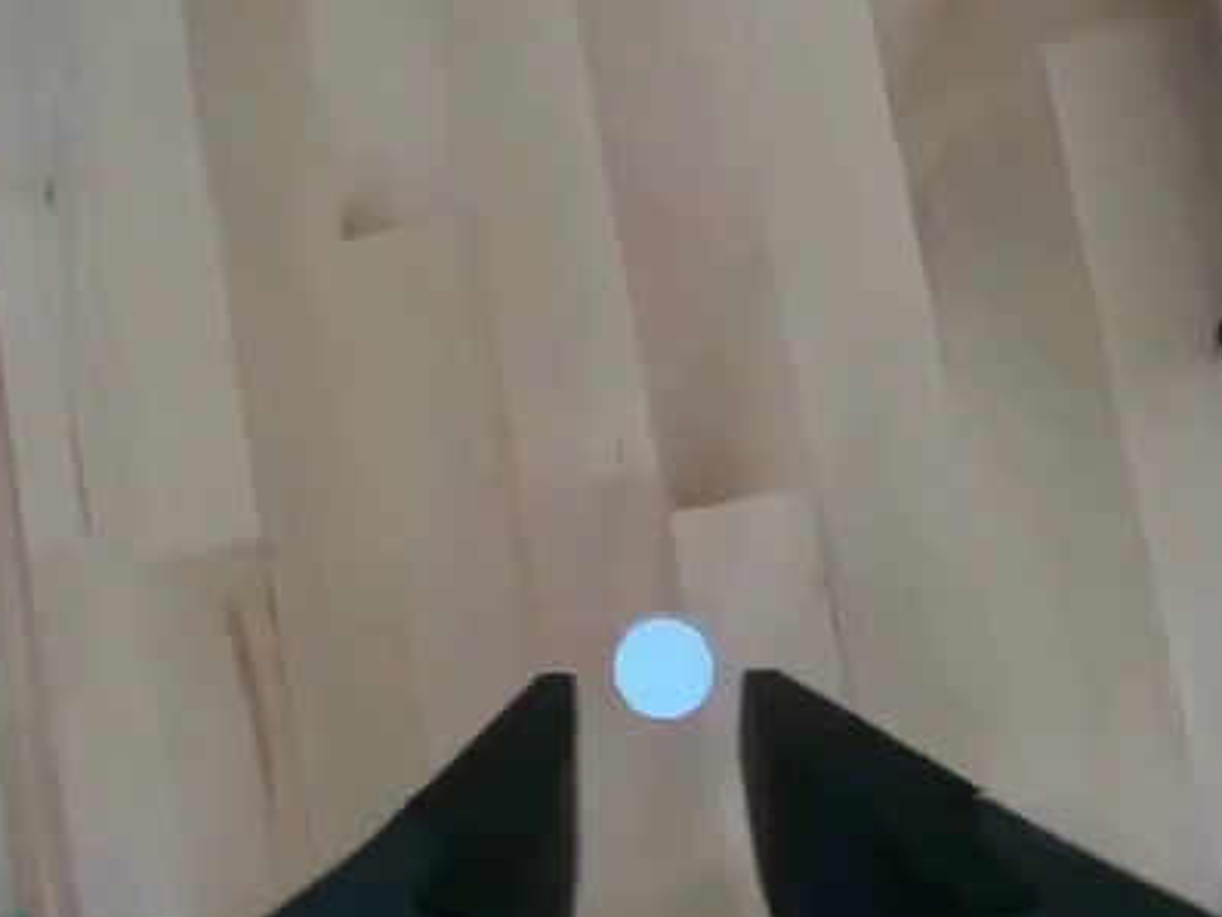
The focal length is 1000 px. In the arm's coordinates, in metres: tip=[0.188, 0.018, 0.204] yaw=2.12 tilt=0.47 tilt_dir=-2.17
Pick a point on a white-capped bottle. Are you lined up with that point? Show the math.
White-capped bottle: pixel (665, 665)
Spot straight below the gripper: (741, 647)
Offset right in the image: about -0.017 m
Offset up in the image: about -0.003 m
Image right, in the arm's axes = (cos(yaw), sin(yaw)) = (cos(2.12), sin(2.12)) = (-0.522, 0.853)
Image up, in the arm's axes = (-sin(yaw), cos(yaw)) = (-0.853, -0.522)
Move = offset right * image right + offset up * image up = -0.017 * (-0.522, 0.853) + (-0.003) * (-0.853, -0.522) = (0.011, -0.013) m
New position = tip + move = (0.188, 0.018) + (0.011, -0.013) = (0.199, 0.005) m
Length of the move = sqrt(0.011^2 + (-0.013)^2) = 0.017 m
Lined up (within 0.02 m)? 0.017 < 0.02, so yes
